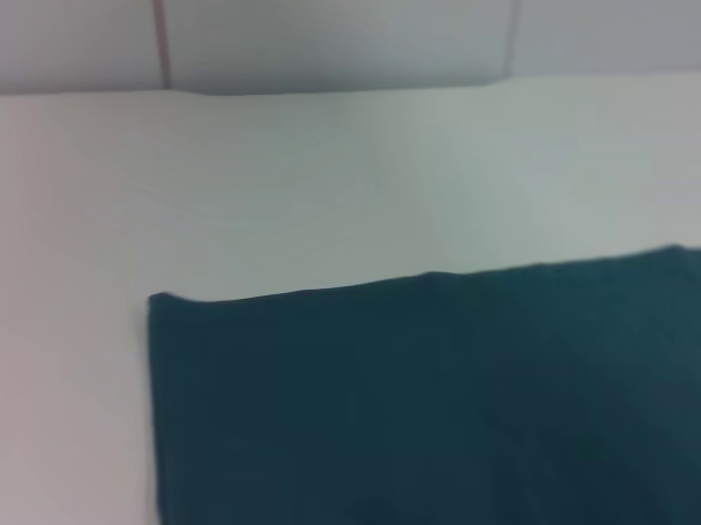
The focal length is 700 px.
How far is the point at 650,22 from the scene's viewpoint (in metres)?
0.875

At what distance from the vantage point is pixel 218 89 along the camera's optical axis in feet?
2.566

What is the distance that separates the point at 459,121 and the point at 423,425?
1.439 feet

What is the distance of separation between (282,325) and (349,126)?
13.20 inches

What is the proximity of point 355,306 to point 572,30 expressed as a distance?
56.6 cm

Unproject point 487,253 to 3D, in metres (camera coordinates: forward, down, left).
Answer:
(0.518, -0.007, -0.101)

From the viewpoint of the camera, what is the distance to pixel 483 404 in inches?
15.20

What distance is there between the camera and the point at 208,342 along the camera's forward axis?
0.415m

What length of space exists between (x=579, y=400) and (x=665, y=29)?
26.36 inches

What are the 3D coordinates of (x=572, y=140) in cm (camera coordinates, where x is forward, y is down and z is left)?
(70.5, -12.2, -22.0)

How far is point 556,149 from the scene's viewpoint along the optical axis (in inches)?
26.94

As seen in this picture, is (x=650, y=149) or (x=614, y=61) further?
(x=614, y=61)

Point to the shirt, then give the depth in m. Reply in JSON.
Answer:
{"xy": [449, 410], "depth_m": 0.381}

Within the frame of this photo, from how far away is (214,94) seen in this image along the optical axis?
0.784 metres

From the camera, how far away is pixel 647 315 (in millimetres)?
462

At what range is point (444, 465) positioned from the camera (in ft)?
1.145

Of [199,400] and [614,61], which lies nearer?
[199,400]

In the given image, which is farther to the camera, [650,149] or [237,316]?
[650,149]
